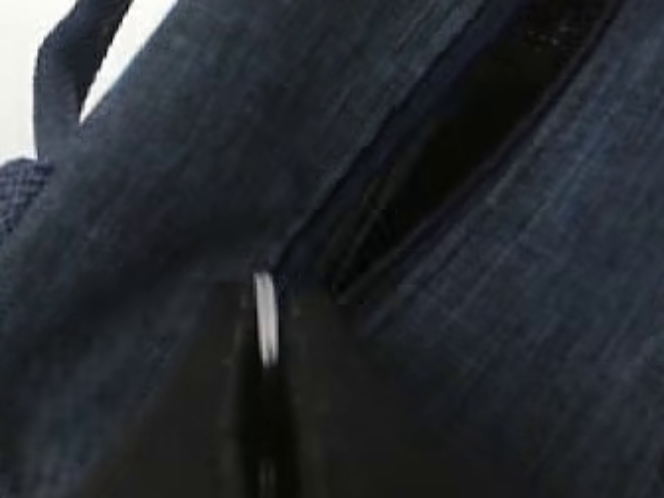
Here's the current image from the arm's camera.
distance camera to the spot at (182, 485): 0.077 m
the spot at (346, 362) depth: 0.097 m
depth of the spot at (20, 91): 0.417 m
the spot at (202, 425) depth: 0.085 m
